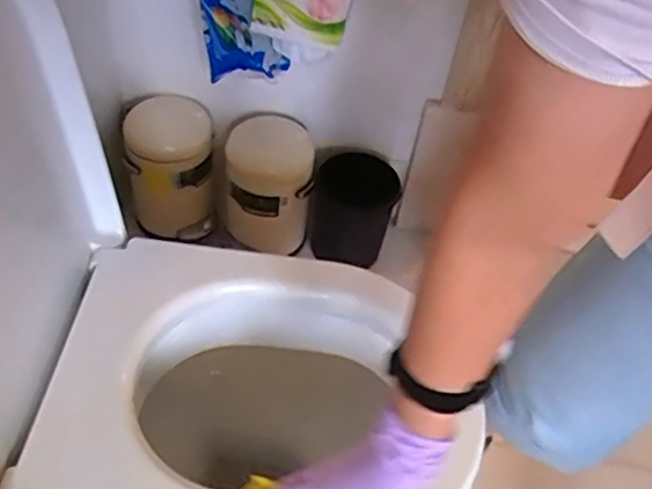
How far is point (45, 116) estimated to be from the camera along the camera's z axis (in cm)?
63.1

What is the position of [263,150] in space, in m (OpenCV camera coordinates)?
(-0.118, -0.178, 1.236)

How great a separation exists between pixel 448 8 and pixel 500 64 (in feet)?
0.749

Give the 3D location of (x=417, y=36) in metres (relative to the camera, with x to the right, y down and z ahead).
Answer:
(0.181, -0.413, 1.320)

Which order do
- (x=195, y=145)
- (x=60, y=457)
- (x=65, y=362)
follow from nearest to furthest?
(x=65, y=362), (x=60, y=457), (x=195, y=145)

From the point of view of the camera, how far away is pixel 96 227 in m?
0.756

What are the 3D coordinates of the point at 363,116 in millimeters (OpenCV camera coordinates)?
(74, -258, 1337)

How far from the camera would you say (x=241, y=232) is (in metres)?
1.337

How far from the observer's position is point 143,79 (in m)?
1.245

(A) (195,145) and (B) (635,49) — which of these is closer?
(B) (635,49)

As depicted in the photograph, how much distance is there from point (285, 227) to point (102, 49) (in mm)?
455

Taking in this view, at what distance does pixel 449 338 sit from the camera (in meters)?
0.424

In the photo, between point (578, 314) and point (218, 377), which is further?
point (218, 377)

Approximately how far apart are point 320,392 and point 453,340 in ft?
1.681

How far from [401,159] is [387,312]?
2.252 ft

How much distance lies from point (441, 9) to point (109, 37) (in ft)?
2.088

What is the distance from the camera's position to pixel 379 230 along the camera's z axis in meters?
1.328

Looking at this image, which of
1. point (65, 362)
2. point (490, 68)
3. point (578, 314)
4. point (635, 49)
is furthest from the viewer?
point (490, 68)

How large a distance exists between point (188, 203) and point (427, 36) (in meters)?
0.584

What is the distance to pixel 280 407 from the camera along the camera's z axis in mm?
893

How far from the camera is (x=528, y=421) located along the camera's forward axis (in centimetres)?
66.8

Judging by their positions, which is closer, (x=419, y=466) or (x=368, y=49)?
(x=419, y=466)

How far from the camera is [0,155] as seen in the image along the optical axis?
0.597m
